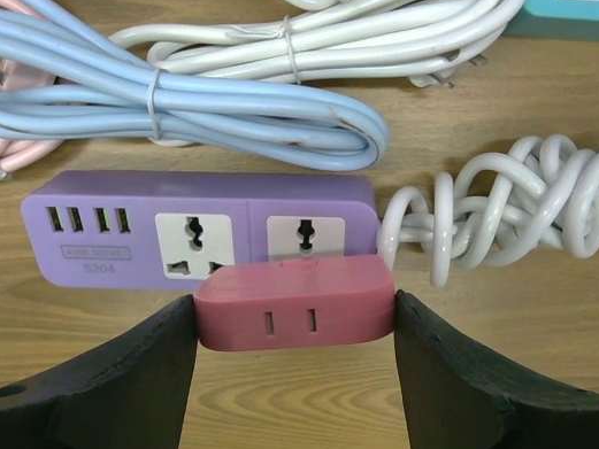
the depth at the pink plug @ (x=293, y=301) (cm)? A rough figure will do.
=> Approx. 13 centimeters.
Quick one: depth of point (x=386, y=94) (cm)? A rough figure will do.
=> Approx. 23 centimeters.
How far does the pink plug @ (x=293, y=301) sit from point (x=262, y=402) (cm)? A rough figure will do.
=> Approx. 15 centimeters.
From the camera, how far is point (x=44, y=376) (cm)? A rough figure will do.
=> Approx. 9 centimeters.
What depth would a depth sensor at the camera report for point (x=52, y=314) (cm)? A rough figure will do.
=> Approx. 25 centimeters.
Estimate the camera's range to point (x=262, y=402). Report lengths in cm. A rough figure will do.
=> Approx. 26 centimeters.
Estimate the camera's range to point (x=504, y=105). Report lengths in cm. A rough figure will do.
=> Approx. 22 centimeters.
